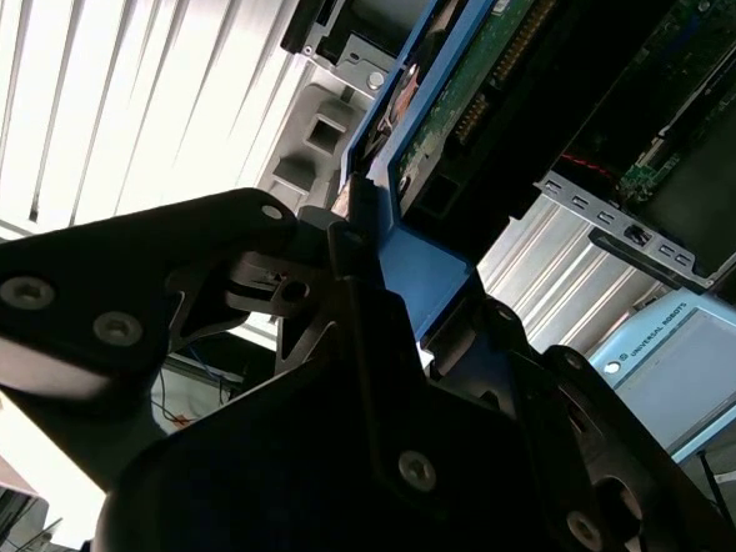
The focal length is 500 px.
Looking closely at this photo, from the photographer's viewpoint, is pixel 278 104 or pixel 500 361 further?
pixel 278 104

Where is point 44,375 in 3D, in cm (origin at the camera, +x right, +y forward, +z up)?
(-4.3, 6.5, -1.3)

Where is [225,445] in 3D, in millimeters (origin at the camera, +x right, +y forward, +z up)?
(-18, 64, -22)

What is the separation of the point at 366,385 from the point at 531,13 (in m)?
0.090

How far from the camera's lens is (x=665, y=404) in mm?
600

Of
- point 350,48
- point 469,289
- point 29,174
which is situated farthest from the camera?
point 29,174

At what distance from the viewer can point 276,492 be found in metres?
0.061

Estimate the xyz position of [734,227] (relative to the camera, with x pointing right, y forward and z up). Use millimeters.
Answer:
(268, 357, 35)

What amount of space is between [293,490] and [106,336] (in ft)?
0.109

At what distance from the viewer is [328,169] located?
0.480 metres

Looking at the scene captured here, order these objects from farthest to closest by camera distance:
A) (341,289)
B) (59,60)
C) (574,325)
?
(574,325) > (59,60) > (341,289)

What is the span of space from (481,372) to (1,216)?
59.3cm

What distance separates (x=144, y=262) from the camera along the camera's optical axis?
8.2 cm

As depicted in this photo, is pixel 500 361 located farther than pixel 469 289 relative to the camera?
No

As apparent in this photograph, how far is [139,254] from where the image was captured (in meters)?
0.083

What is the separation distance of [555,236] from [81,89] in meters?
0.488

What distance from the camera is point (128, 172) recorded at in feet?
1.621

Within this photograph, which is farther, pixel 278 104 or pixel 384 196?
pixel 278 104

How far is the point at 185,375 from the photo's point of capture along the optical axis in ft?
5.080

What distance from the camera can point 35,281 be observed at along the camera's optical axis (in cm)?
7.1

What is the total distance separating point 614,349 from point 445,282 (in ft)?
1.611

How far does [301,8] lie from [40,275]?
0.244m

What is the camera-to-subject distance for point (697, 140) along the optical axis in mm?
446
